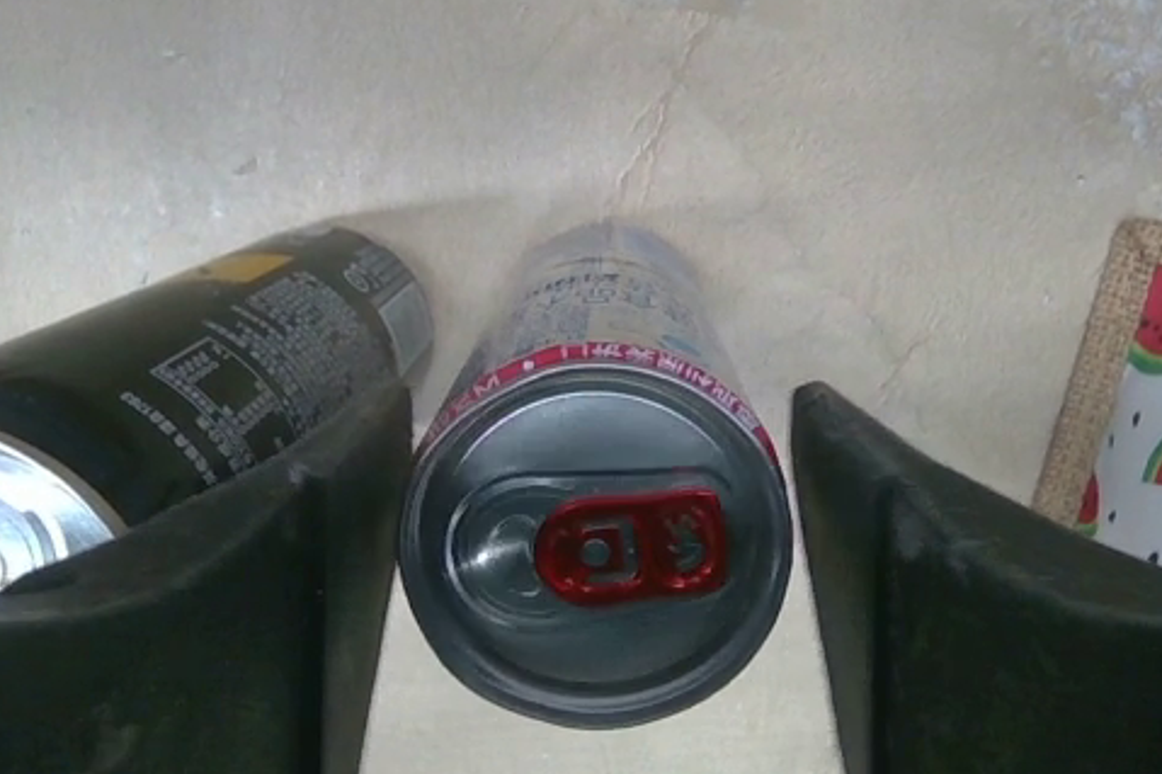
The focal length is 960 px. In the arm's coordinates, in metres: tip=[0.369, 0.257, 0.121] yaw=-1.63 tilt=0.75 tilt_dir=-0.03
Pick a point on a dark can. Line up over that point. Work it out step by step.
Dark can: pixel (597, 535)
Where the gripper would land: (603, 405)
Offset right in the picture ≈ 0.001 m
Offset up in the picture ≈ -0.009 m
Picture right, in the arm's axes = (cos(yaw), sin(yaw)) = (cos(-1.63), sin(-1.63)) = (-0.059, -0.998)
Picture up, in the arm's axes = (-sin(yaw), cos(yaw)) = (0.998, -0.059)
Move = offset right × picture right + offset up × picture up = 0.001 × (-0.059, -0.998) + (-0.009) × (0.998, -0.059) = (-0.009, 0.000) m
Goal = tip + move = (0.369, 0.257) + (-0.009, 0.000) = (0.360, 0.257) m
Length of the move = √((-0.009)² + 0.000²) = 0.009 m
Already lined up (within 0.02 m)? 0.009 < 0.02, so yes
